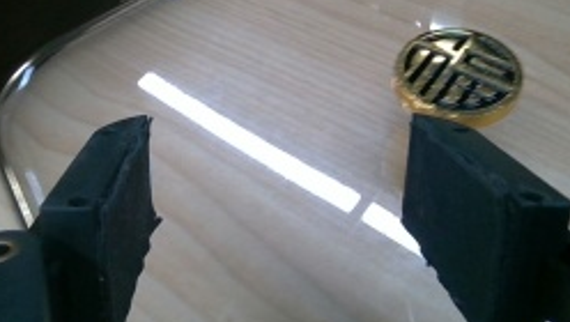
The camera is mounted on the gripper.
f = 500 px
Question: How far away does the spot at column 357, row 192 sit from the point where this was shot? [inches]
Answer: 6.1 in

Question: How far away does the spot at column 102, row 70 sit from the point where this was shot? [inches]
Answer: 7.6 in

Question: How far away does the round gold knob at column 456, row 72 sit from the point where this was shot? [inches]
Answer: 5.2 in

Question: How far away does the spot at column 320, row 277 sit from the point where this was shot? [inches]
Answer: 5.6 in

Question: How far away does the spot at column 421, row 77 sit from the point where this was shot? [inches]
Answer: 5.3 in

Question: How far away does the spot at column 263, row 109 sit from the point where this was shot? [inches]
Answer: 6.9 in

